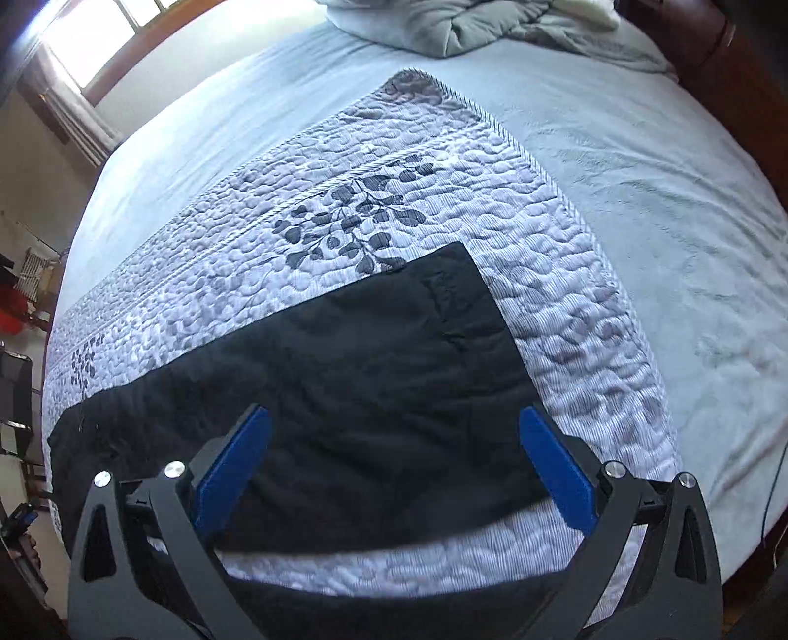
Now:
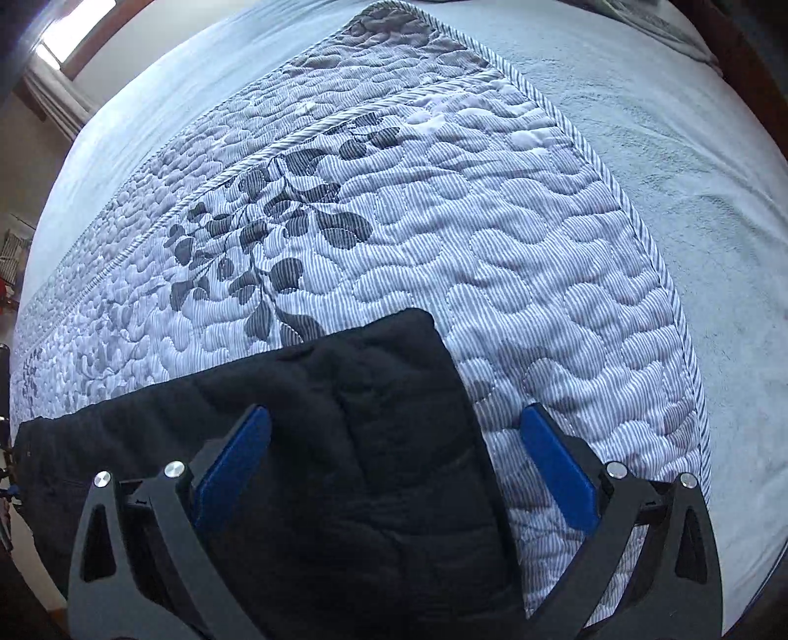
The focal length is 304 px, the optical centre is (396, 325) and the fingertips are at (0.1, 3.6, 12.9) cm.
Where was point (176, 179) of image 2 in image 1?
[267, 192]
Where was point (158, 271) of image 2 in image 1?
[269, 248]
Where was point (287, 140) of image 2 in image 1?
[361, 169]
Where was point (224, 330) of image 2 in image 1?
[339, 273]
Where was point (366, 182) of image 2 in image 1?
[418, 194]
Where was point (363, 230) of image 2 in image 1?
[421, 218]
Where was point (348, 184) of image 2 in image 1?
[408, 195]
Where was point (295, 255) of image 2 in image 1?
[384, 231]
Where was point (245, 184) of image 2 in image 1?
[336, 195]
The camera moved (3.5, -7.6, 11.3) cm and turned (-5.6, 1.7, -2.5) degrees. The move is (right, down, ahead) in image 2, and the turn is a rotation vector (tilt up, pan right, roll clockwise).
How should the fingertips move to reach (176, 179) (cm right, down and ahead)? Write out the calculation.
In image 1: (267, 192)
Lens distortion: too large to triangulate
Depth by eye ≈ 19.6 cm
Right of the camera ≈ -19.8 cm
Down from the camera ≈ -13.1 cm
From the fingertips = (right, down, depth) - fingertips = (-19.8, -13.1, 19.6) - (0.1, 3.6, 12.9) = (-19.9, -16.7, 6.7) cm
Between the fingers? no
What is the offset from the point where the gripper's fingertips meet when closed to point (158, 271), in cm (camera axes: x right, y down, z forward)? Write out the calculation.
In image 1: (269, 248)
Lens distortion: too large to triangulate
Depth by eye ≈ 16.8 cm
Right of the camera ≈ -17.3 cm
Down from the camera ≈ -3.9 cm
From the fingertips = (right, down, depth) - fingertips = (-17.3, -3.9, 16.8) - (0.1, 3.6, 12.9) = (-17.4, -7.5, 3.9) cm
Between the fingers? no
